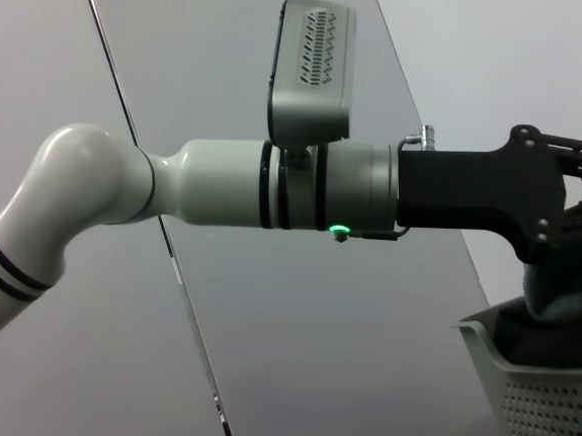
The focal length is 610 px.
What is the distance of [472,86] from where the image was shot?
30.99 inches

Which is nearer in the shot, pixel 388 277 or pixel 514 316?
pixel 514 316

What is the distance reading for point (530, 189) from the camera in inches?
14.71

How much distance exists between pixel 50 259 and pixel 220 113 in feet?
1.518

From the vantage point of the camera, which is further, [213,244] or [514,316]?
[213,244]

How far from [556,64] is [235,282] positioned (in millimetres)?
452

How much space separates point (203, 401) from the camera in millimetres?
745

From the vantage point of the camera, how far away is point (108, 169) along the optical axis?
1.227 ft

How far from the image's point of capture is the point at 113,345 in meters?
0.733

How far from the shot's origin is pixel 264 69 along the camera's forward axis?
84.4cm

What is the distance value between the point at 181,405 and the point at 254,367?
9.7 centimetres

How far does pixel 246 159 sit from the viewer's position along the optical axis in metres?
0.391

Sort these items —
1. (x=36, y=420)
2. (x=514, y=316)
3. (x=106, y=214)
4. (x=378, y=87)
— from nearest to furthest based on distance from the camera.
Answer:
(x=106, y=214) → (x=514, y=316) → (x=36, y=420) → (x=378, y=87)

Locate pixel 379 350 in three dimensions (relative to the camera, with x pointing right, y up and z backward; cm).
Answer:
(11.6, -17.5, -81.1)

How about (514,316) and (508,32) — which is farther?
(508,32)

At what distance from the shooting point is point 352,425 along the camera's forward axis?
783 mm

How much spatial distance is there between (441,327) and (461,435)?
0.459ft

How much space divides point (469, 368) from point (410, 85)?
40.7 centimetres

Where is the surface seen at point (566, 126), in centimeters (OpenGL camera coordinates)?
(30.3, 10.1, -67.9)

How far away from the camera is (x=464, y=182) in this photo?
377mm

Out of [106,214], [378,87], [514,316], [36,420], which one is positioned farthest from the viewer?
[378,87]

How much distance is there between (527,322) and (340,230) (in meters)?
0.176

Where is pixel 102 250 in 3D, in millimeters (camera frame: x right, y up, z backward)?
(-229, -39, -751)
